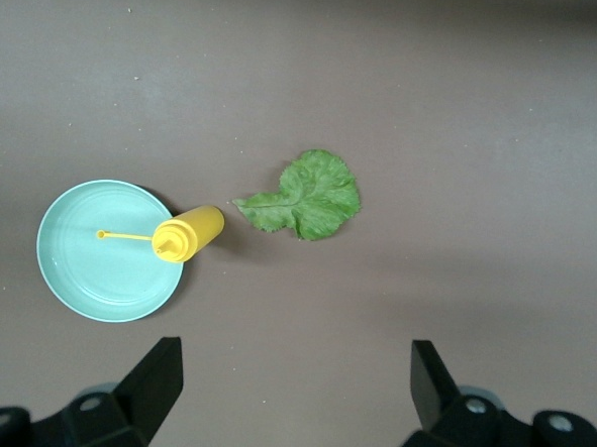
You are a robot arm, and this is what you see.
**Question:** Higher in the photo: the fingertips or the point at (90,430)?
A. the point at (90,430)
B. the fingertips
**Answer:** B.

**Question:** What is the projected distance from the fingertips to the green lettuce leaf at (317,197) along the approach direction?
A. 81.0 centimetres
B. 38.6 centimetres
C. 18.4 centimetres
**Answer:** B.

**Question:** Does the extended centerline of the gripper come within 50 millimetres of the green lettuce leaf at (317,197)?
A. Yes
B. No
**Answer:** A.

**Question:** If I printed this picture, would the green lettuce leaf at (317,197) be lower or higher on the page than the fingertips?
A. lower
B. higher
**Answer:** B.

